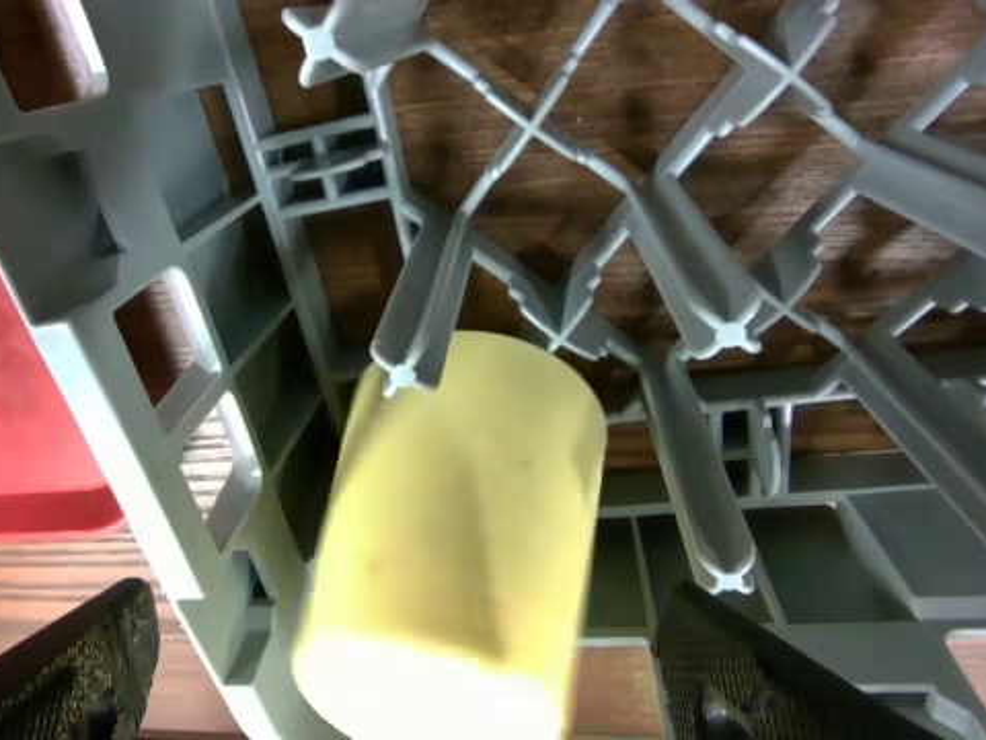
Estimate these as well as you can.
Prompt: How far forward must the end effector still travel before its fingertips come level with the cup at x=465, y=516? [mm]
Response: 47 mm along the approach axis.

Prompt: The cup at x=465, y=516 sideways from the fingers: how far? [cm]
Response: 1.3 cm right.

